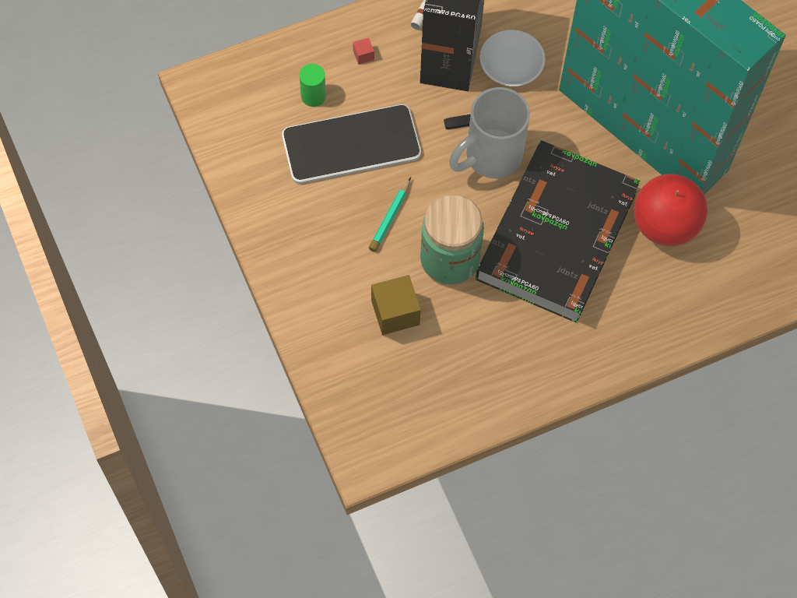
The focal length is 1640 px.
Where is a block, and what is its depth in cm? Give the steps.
Pixel: (395, 304)
Edge pixels: (389, 280), (402, 328)
Size in pixels = √((402 − 389)² + (328 − 280)²) = 50 px
True size ≈ 5.7 cm
Depth = focal length × true size / size in pixels = 1640 × 5.7 / 50 = 187.0 cm
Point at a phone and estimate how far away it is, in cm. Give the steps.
Pixel: (351, 143)
Edge pixels: (286, 156), (415, 130)
Size in pixels = √((415 − 286)² + (156 − 130)²) = 132 px
True size ≈ 15.7 cm
Depth = focal length × true size / size in pixels = 1640 × 15.7 / 132 = 195.1 cm
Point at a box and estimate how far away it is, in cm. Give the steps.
Pixel: (672, 78)
Edge pixels: (570, 32), (753, 110)
Size in pixels = √((753 − 570)² + (110 − 32)²) = 199 px
True size ≈ 22.8 cm
Depth = focal length × true size / size in pixels = 1640 × 22.8 / 199 = 187.9 cm
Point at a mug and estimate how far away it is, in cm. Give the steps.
Pixel: (496, 121)
Edge pixels: (482, 175), (500, 87)
Size in pixels = √((500 − 482)² + (175 − 87)²) = 90 px
True size ≈ 11.0 cm
Depth = focal length × true size / size in pixels = 1640 × 11.0 / 90 = 200.4 cm
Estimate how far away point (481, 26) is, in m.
2.018
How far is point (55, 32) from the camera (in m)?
3.117
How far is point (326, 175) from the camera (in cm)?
193.3
